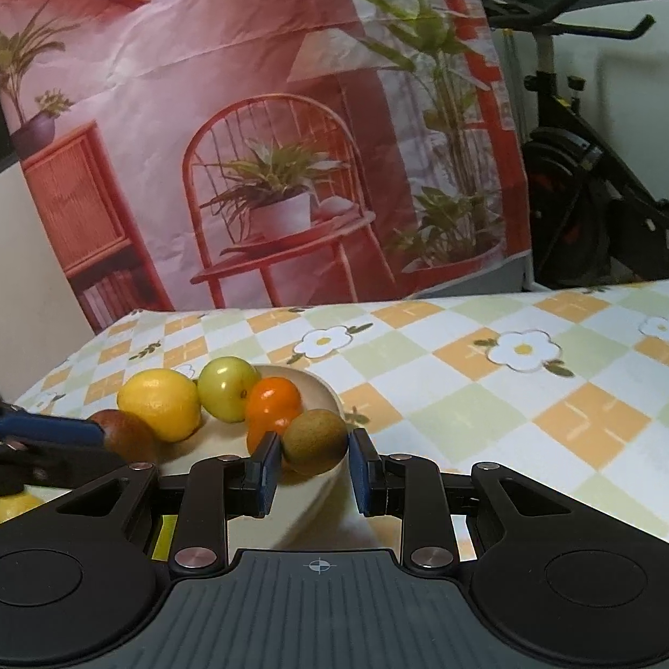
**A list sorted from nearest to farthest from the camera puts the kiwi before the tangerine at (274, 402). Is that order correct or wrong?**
Correct

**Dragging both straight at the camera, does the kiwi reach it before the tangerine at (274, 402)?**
Yes

